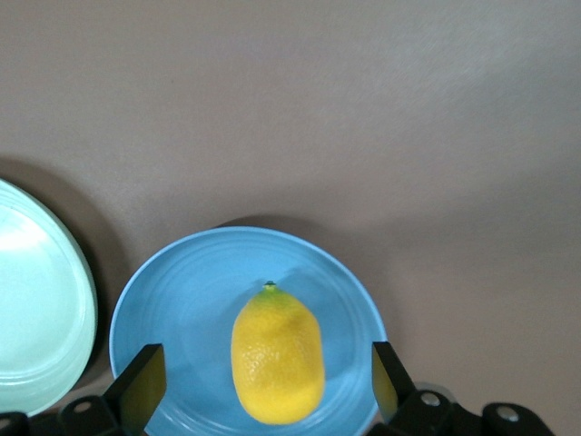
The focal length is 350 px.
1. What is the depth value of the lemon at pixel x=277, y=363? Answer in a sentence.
The range from the camera to the lemon at pixel x=277, y=363 is 20.0 cm.
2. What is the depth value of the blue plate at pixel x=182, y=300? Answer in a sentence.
The range from the camera to the blue plate at pixel x=182, y=300 is 24.9 cm.
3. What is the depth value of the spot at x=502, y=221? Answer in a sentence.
The range from the camera to the spot at x=502, y=221 is 23.9 cm.
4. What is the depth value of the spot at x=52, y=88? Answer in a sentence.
The range from the camera to the spot at x=52, y=88 is 23.8 cm.
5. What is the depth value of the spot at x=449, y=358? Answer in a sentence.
The range from the camera to the spot at x=449, y=358 is 26.0 cm.
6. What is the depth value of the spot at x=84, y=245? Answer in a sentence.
The range from the camera to the spot at x=84, y=245 is 25.6 cm.
